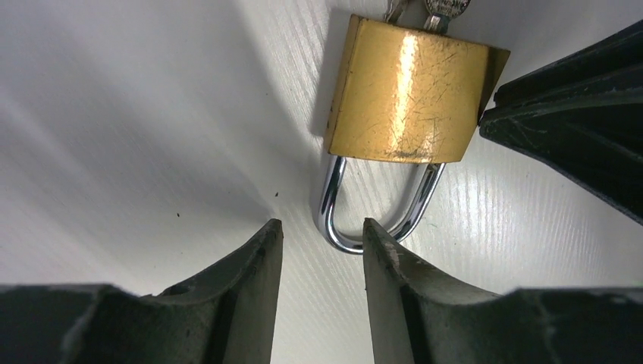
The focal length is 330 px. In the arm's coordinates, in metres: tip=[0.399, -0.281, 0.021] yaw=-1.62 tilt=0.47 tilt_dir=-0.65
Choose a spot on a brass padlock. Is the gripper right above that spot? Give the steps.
Brass padlock: pixel (418, 77)
Where the gripper would land: (317, 214)
Offset right in the image ≈ 0.035 m
Offset up in the image ≈ 0.065 m
Image right, in the arm's axes = (cos(yaw), sin(yaw)) = (cos(-1.62), sin(-1.62)) = (-0.049, -0.999)
Image up, in the arm's axes = (-sin(yaw), cos(yaw)) = (0.999, -0.049)
Move = offset right * image right + offset up * image up = 0.035 * (-0.049, -0.999) + 0.065 * (0.999, -0.049) = (0.063, -0.038) m
New position = tip + move = (0.399, -0.281) + (0.063, -0.038) = (0.462, -0.319) m
Length of the move = sqrt(0.063^2 + (-0.038)^2) = 0.074 m
Lined up (within 0.02 m)? 0.074 >= 0.02, so no
